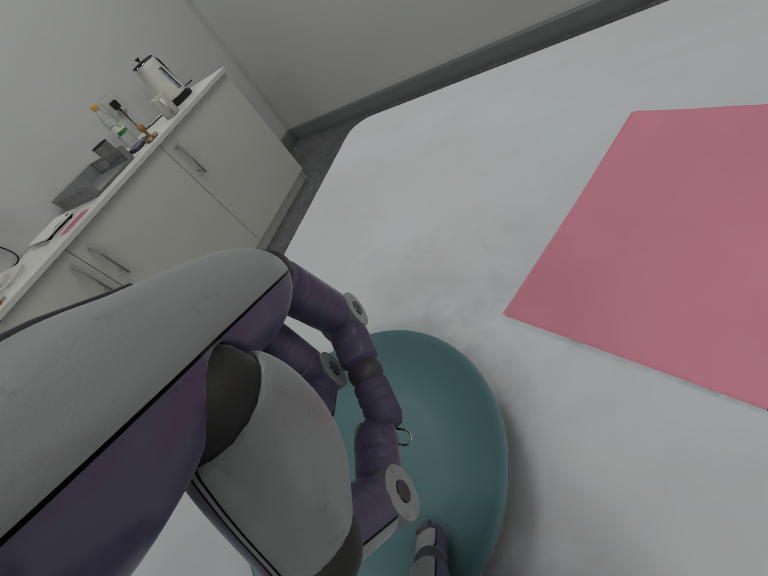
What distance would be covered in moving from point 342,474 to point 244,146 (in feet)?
7.45

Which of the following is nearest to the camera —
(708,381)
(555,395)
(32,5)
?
(708,381)

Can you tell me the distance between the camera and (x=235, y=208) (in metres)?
2.02

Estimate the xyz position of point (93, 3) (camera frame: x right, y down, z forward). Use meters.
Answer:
(-1.428, -1.398, 1.939)

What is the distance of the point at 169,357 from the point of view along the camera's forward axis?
0.07 meters

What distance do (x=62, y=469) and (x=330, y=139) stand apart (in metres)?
2.85

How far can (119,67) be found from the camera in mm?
2017

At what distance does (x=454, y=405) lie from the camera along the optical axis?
0.797 ft

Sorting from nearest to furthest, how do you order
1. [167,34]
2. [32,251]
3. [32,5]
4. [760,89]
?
[760,89], [32,251], [32,5], [167,34]

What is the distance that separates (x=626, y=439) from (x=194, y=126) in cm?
212.4

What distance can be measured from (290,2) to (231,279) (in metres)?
2.67

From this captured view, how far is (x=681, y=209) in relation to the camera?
251 mm

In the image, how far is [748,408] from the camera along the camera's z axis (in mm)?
179

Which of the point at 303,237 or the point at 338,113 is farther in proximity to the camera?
the point at 338,113

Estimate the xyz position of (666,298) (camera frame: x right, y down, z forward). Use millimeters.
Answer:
(160, 6, 224)

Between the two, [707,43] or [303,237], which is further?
[303,237]

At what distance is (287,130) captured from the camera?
294.0cm

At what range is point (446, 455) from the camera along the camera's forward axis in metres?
0.23

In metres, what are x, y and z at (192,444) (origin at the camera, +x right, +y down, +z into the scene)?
(-0.032, 0.026, 0.065)

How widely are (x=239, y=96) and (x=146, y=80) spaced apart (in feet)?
1.39

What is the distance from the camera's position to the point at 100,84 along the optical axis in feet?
6.37

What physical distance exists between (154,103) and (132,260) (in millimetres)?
749

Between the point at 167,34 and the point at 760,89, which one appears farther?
the point at 167,34
